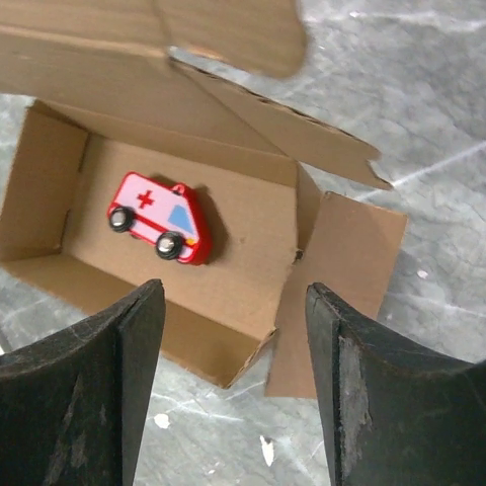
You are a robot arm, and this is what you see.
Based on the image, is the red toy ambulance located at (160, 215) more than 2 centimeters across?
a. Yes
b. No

a

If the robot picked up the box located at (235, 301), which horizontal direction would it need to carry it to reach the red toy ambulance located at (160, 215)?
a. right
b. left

b

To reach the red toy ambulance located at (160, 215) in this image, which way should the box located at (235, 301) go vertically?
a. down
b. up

b

